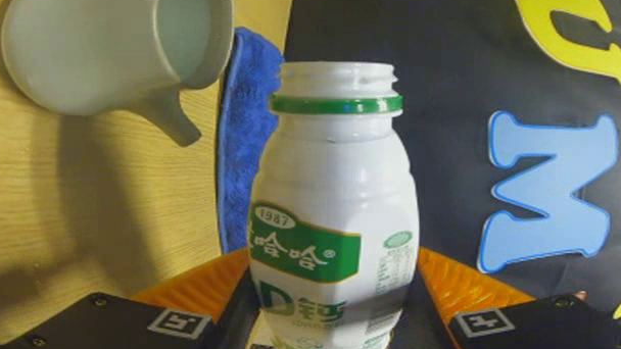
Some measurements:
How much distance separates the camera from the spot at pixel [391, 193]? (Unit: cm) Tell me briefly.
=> The spot at pixel [391, 193] sits 9.0 cm from the camera.
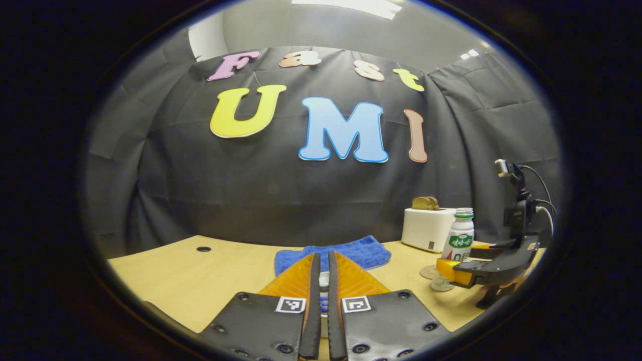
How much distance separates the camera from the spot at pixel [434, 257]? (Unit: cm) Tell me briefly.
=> The spot at pixel [434, 257] sits 38.5 cm from the camera.
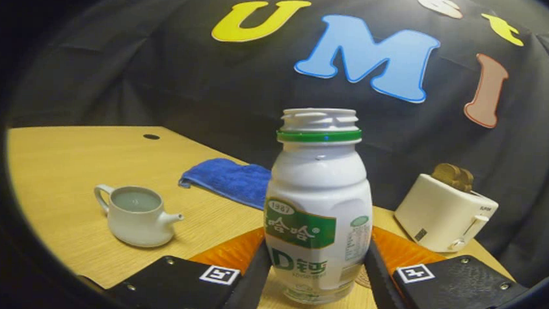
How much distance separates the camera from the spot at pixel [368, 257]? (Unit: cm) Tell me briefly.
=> The spot at pixel [368, 257] sits 9.3 cm from the camera.
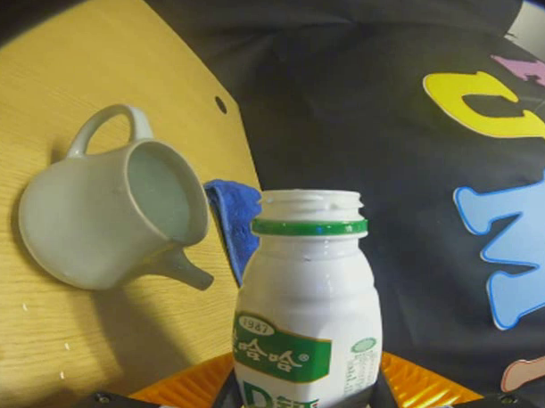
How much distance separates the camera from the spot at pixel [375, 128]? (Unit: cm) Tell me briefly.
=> The spot at pixel [375, 128] sits 52.2 cm from the camera.
